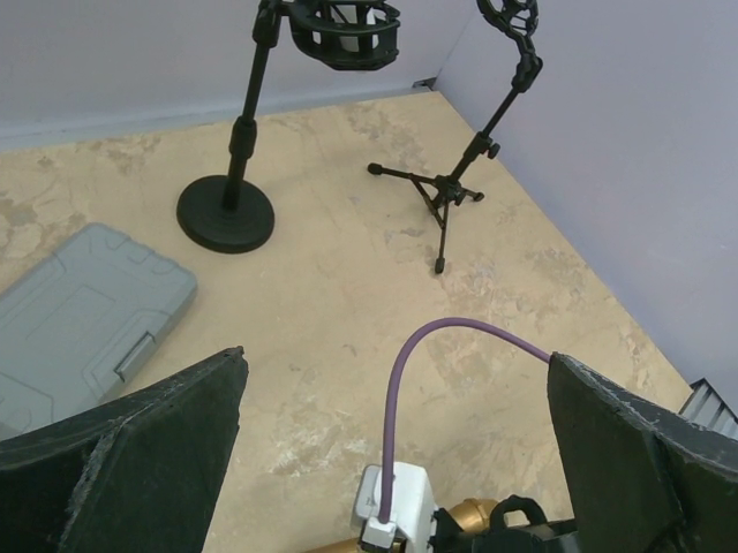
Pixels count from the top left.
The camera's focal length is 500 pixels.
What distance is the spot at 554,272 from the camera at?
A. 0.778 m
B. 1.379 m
A

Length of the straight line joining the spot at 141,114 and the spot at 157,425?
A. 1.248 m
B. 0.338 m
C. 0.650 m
C

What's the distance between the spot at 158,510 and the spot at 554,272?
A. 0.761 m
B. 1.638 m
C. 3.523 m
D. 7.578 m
A

